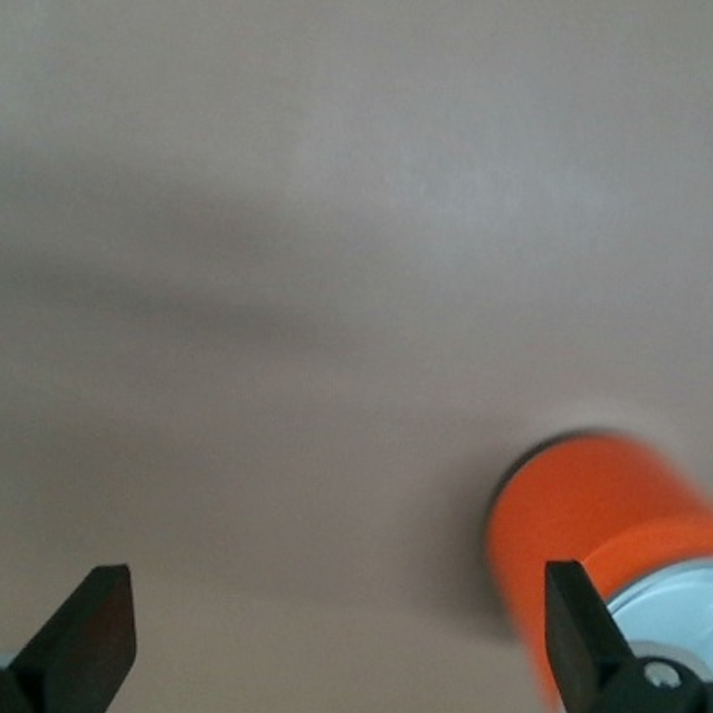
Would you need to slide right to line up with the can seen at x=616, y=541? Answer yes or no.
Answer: yes
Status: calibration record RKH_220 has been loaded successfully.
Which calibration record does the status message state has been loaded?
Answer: RKH_220
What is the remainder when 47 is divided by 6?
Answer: The remainder is 5.
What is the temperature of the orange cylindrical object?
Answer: The temperature of the object cannot be determined from the photo.
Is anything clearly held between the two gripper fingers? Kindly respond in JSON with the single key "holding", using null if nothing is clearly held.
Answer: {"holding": null}
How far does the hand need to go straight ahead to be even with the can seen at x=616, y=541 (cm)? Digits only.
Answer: 26.3
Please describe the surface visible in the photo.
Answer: A plain, smooth greyish-beige surface
